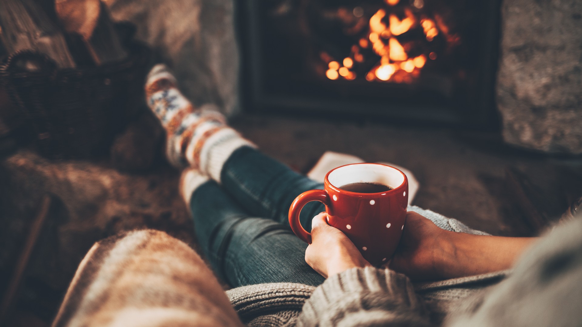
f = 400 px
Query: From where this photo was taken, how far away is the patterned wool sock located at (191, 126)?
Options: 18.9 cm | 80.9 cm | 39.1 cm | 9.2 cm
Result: 80.9 cm
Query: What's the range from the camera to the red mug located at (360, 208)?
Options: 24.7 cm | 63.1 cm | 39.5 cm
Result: 39.5 cm
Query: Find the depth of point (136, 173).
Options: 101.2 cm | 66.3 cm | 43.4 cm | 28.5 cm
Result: 101.2 cm
